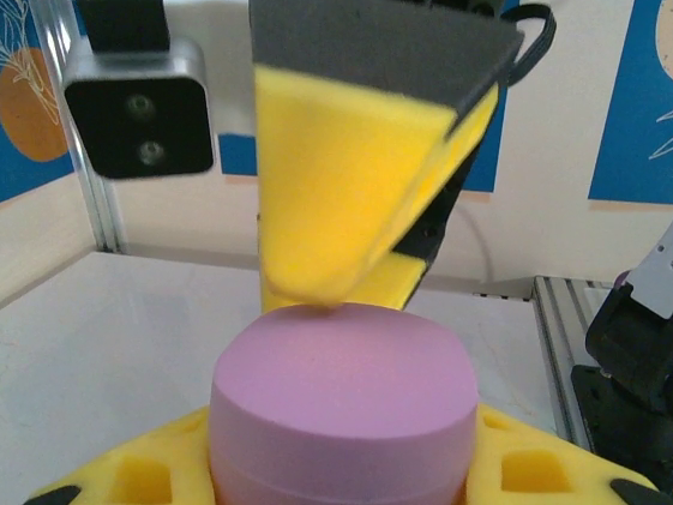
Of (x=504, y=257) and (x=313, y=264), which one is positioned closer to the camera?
(x=313, y=264)

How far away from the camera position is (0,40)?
0.637 metres

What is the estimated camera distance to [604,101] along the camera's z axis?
58.3 cm

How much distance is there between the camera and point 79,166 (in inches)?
30.73

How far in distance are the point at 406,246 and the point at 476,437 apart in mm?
92

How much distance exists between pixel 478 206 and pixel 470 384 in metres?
0.646

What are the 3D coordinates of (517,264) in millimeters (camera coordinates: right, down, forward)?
(271, 18, 705)

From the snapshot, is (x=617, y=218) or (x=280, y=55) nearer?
(x=280, y=55)

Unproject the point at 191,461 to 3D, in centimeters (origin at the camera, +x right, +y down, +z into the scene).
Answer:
(-2.1, 3.0, 6.7)

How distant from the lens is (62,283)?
0.701 m

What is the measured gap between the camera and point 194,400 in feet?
1.582

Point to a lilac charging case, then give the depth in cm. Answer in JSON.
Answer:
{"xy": [346, 426], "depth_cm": 5.5}

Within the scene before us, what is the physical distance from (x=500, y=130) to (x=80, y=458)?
0.605 metres

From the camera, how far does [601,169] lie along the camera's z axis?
618mm

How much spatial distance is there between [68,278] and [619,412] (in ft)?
2.399

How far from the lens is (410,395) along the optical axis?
0.203 ft

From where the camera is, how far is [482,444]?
0.068 m

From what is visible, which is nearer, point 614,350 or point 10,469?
point 614,350
